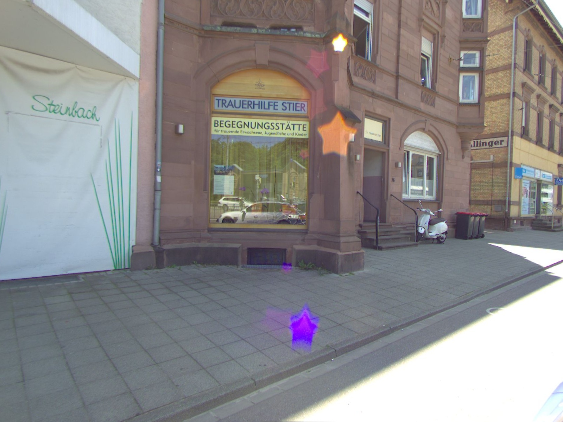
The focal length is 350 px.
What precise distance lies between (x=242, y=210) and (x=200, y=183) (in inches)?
48.1

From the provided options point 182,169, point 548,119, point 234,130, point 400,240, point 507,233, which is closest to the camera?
point 182,169

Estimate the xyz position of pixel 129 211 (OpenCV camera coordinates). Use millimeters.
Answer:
(-2702, 14, 6310)

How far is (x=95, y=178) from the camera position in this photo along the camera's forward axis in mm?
5926

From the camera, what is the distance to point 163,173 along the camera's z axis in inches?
263

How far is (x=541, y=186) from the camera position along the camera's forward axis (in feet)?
80.8

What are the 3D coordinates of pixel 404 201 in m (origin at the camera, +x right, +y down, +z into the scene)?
(3.89, -0.29, 10.97)

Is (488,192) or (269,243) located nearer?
(269,243)

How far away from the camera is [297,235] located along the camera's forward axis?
7.32 m

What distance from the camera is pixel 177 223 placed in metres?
6.87

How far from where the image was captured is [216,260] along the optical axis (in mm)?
6949

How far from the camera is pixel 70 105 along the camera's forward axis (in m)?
5.65

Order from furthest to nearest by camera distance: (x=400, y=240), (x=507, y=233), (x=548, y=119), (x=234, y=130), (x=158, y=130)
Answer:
(x=548, y=119)
(x=507, y=233)
(x=400, y=240)
(x=234, y=130)
(x=158, y=130)

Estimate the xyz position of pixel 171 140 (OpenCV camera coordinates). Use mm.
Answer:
(-2097, -1293, 6734)

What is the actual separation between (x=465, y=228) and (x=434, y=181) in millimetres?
2194

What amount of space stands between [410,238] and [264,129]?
617 cm

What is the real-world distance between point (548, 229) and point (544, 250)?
12013 millimetres

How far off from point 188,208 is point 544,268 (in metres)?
8.46

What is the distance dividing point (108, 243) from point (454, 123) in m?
13.3

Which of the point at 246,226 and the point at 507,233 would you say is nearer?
the point at 246,226

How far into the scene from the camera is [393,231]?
10834mm

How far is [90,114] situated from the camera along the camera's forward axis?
5.83 meters

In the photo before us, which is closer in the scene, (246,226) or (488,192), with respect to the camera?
(246,226)
